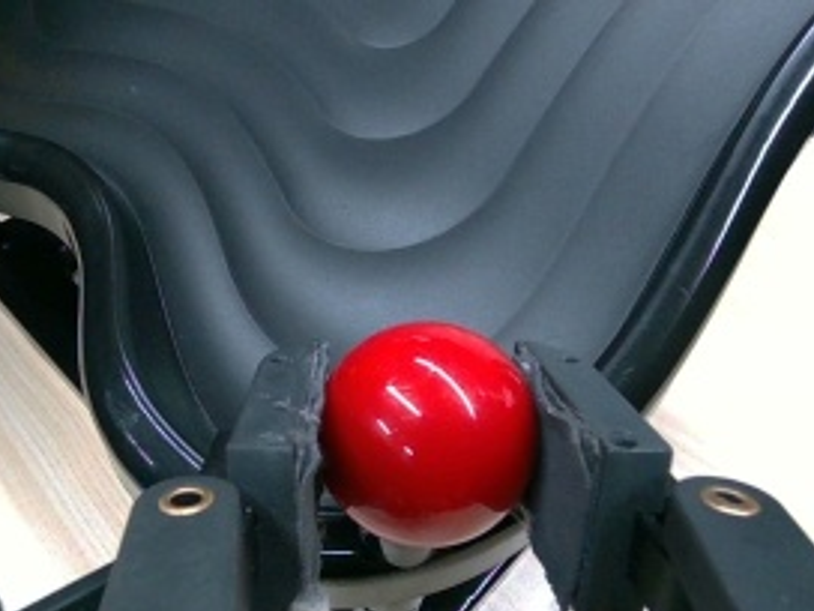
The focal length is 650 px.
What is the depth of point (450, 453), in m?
0.085
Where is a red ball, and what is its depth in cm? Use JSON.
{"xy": [429, 423], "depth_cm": 8.6}
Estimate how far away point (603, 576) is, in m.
0.076
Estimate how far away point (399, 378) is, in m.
0.089
